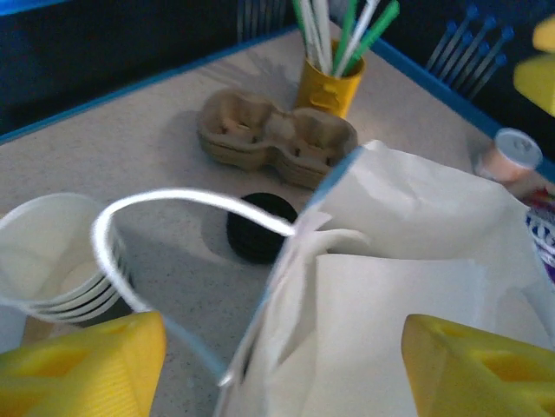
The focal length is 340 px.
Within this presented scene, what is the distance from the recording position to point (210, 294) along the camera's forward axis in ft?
1.32

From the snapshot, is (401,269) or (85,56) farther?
(85,56)

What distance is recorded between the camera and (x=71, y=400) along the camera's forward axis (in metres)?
0.06

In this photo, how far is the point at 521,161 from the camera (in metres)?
0.51

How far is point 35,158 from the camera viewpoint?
466 millimetres

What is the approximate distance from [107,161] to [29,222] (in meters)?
0.23

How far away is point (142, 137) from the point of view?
511mm

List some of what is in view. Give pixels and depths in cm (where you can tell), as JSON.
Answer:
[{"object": "white loop handle", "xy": [173, 195]}, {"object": "bag", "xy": [417, 287], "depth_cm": 22.2}]

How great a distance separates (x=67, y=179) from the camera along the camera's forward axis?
1.495 ft

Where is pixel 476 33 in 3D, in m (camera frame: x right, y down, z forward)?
(0.366, -0.321, 0.614)

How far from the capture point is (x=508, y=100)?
0.63 metres

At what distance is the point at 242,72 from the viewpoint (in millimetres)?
624

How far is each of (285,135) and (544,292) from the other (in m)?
0.34

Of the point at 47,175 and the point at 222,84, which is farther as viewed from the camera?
the point at 222,84

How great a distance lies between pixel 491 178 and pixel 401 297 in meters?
0.44

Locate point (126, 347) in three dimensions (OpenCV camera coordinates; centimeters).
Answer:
(-3.3, 3.0, 7.3)

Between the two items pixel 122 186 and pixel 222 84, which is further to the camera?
pixel 222 84

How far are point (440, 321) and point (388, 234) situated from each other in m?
0.18
